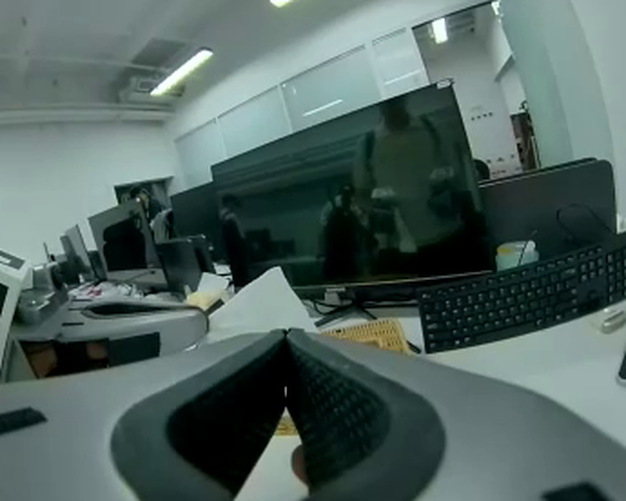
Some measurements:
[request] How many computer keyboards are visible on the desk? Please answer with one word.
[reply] One
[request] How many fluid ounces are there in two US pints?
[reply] 32 US fluid ounces
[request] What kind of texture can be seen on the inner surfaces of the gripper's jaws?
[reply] The inner surfaces of the jaws have a grid-like, bumpy texture.
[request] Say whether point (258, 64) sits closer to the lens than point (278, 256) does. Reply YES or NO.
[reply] NO
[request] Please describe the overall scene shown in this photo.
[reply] The photo shows an office with white walls, ceiling lights and desks holding several computer screens. A large dark screen stands in the middle, with a black keyboard to its right and white paper-like material to its left. The dark jaws of a gripper extend into the view from the bottom.
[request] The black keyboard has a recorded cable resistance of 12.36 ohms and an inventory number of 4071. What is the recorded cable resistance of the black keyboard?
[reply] The recorded cable resistance of the black keyboard is 12.36 ohms.
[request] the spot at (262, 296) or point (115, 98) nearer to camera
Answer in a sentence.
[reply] The spot at (262, 296) is nearer the lens.
